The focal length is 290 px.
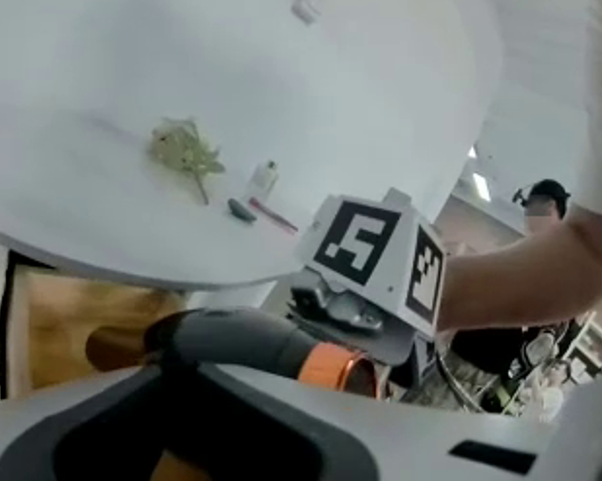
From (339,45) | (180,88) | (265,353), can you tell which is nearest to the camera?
(265,353)

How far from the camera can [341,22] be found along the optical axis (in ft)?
2.919

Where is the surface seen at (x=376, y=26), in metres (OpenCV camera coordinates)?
(0.335, -0.767, 1.002)

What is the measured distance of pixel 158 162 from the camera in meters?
0.490

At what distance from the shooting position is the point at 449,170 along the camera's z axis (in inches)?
81.74

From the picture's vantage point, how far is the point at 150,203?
0.295 metres

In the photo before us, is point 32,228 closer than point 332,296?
Yes

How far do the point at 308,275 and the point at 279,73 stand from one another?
2.626ft

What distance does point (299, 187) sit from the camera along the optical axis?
45.13 inches

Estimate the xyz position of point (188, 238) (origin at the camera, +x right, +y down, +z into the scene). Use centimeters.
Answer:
(-10.6, -0.2, 26.8)

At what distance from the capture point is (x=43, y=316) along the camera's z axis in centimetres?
27.8

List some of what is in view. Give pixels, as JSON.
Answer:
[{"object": "white table", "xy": [84, 195]}]

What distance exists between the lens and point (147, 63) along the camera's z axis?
1.838 ft

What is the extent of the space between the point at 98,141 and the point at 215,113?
404 millimetres

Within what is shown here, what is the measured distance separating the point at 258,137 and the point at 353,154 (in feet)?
1.692

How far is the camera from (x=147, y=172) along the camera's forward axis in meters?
0.395

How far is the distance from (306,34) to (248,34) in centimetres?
21.4

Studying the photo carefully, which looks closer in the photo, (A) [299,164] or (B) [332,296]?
(B) [332,296]
